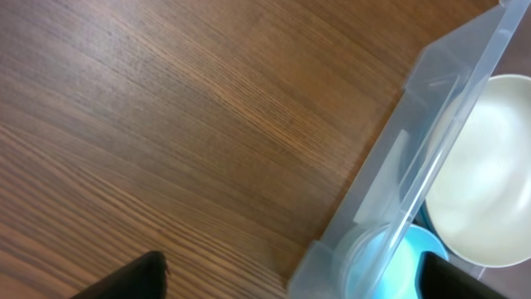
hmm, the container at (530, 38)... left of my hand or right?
Right
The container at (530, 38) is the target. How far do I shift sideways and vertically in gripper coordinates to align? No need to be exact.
Right by 23 cm / up by 5 cm
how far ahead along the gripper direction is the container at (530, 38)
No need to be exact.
24 cm
